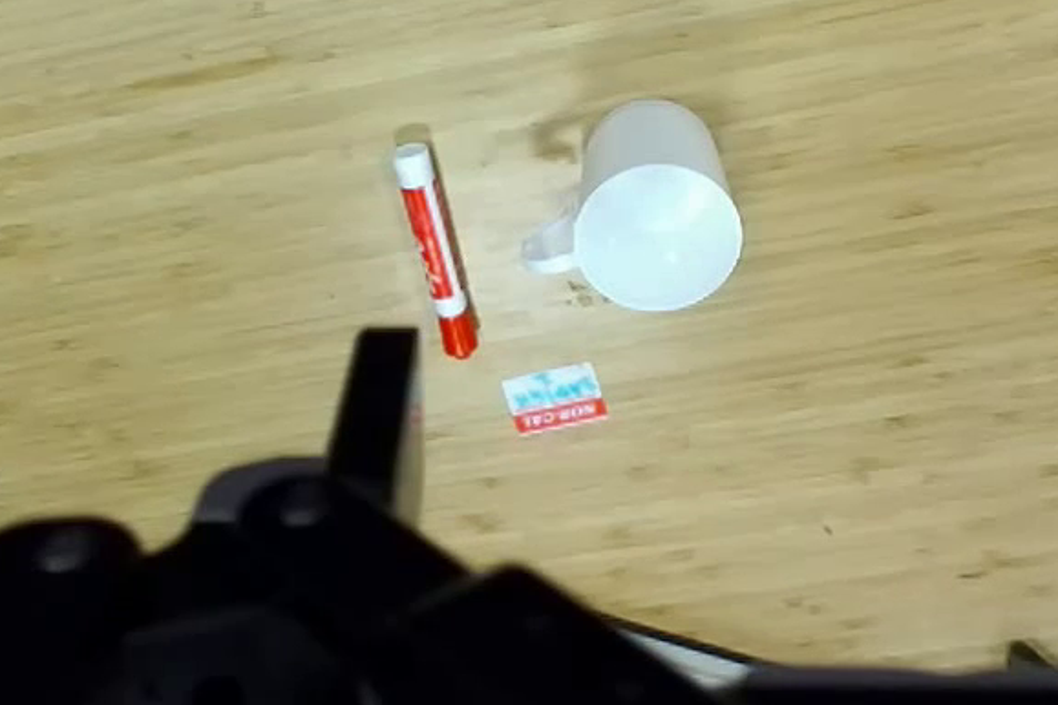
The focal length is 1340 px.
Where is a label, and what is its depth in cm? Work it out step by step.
Position in the image: (554, 397)
Endpoints: (511, 409), (600, 388)
Size in the image = sqrt((600 - 511)**2 + (409 - 388)**2) = 91 px
Physical size ~ 5.0 cm
Distance = focal length * physical size / size in the image = 1340 * 5.0 / 91 = 73.6 cm
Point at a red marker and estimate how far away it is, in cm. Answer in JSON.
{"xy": [417, 168], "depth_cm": 64.8}
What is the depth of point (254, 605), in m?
0.111
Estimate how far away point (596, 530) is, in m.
0.777
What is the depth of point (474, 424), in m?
0.741
